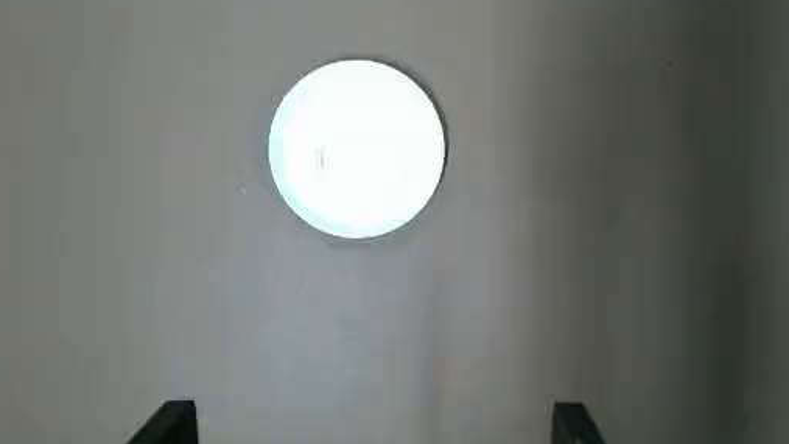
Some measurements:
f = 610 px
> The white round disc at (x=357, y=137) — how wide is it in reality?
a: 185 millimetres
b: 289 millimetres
a: 185 millimetres
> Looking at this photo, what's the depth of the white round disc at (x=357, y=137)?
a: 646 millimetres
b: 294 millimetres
a: 646 millimetres
